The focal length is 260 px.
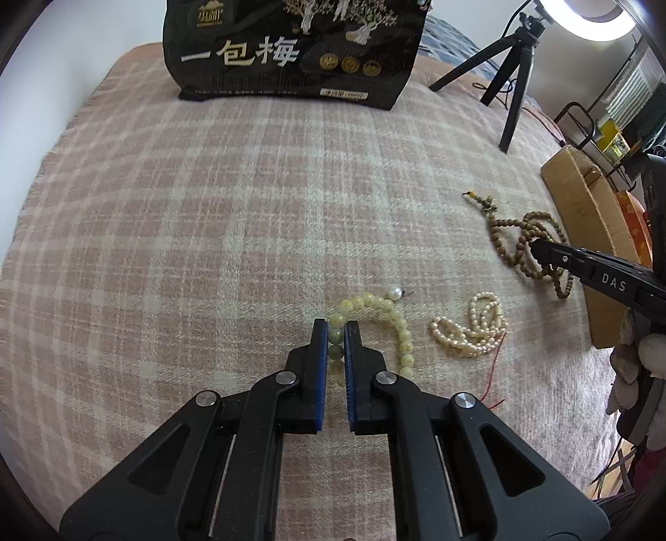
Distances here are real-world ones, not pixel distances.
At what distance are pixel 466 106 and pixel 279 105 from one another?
263 mm

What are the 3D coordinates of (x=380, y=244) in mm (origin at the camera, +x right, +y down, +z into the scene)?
(30, -11, 164)

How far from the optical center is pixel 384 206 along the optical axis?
0.18 m

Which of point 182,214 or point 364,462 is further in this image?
point 182,214

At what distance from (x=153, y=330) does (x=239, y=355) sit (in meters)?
0.06

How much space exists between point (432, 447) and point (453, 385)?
107 mm

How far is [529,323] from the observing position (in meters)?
0.16

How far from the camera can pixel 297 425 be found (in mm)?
66

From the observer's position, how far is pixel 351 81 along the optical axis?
19.7 centimetres

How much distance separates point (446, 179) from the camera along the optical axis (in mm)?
201

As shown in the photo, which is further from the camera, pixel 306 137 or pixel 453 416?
pixel 306 137

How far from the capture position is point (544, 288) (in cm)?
17.8

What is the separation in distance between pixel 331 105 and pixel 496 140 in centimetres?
22.3

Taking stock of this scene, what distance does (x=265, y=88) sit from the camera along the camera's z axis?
19.9 cm

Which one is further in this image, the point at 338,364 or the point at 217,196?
the point at 217,196

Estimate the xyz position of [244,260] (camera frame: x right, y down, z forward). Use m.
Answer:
(-0.052, -0.001, 0.143)

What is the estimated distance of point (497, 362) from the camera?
5.72 inches

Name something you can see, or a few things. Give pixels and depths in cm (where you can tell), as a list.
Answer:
- black snack bag (291, 50): 17.0 cm
- red thread (493, 366)
- plaid blanket (208, 234): 14.5 cm
- small pearl strand (472, 332)
- pale yellow bead bracelet (385, 316)
- single pearl earring (395, 292): 14.8 cm
